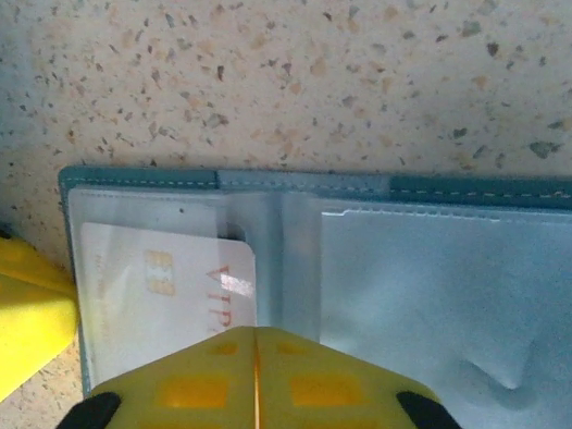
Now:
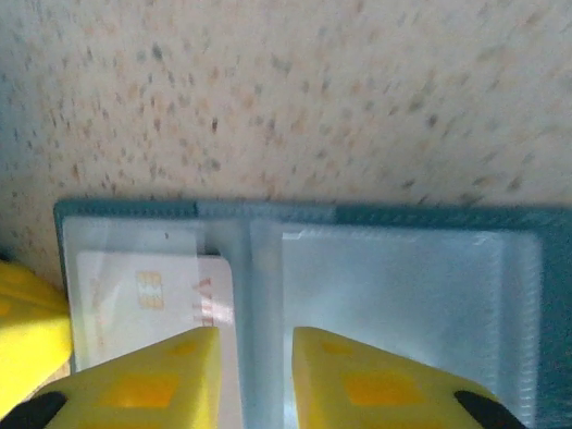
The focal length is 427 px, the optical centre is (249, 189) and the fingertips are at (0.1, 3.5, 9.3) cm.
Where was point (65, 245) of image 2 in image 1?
[72, 220]
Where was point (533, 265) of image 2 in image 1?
out of view
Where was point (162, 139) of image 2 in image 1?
[162, 93]
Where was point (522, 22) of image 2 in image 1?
out of view
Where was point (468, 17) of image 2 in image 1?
out of view
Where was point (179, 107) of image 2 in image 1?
[180, 53]
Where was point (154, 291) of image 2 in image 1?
[165, 273]
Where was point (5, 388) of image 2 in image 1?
out of view
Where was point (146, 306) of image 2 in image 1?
[155, 290]
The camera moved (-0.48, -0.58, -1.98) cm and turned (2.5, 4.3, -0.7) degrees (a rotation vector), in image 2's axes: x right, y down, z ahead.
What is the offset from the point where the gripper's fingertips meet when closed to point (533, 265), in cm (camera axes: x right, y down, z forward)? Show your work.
In image 1: out of view, so can't triangulate
Estimated depth ~ 10.0 cm
Right of the camera = (x - centre x) * depth / focal length = (533 - 249) * 10.0 / 427 = 6.7 cm
Down from the camera = (y - centre y) * depth / focal length = (265 - 189) * 10.0 / 427 = 1.8 cm
Offset = (right, down, depth) - fingertips = (6.7, 1.8, 10.0) - (0.1, 3.5, 9.3) = (6.6, -1.7, 0.7) cm
Between the fingers? no
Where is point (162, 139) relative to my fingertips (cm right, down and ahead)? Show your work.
In image 1: (162, 93)
Lens distortion: small
Corrected for the turn = (162, 93) rotated by (-2.5, -4.3, 0.7) degrees = (130, 110)
Disparity in x = 130 - 162 = -32 px
Pixels from centre = 130 - 249 = -119 px
Depth = (focal length * move right - pixels from centre * move ahead) / disparity = (427 * (-0.48) - (-119) * (-1.98)) / (-32) = (-204.96 - 235.62) / (-32) = -440.58 / (-32) = 13.8 cm
Right of the camera = (x - centre x) * depth / focal length = (162 - 249) * 13.8 / 427 = -2.8 cm
Down from the camera = (y - centre y) * depth / focal length = (139 - 189) * 13.8 / 427 = -1.6 cm
Offset = (right, down, depth) - fingertips = (-2.8, -1.6, 13.8) - (0.1, 3.5, 9.3) = (-2.9, -5.1, 4.5) cm
Between the fingers? no
